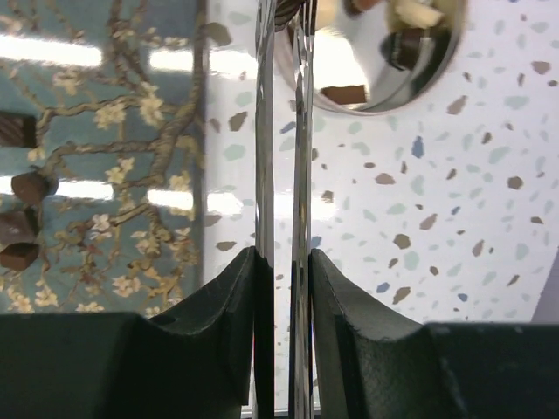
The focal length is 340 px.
please estimate depth for the round shiny tin at (384, 96)
Roughly is fine. Answer: 12 inches
i need the depth for the surface at (508, 202)
Roughly is fine. Answer: 15 inches
Tell which is farther away: the surface at (409, 67) or the surface at (494, 271). Answer: the surface at (494, 271)
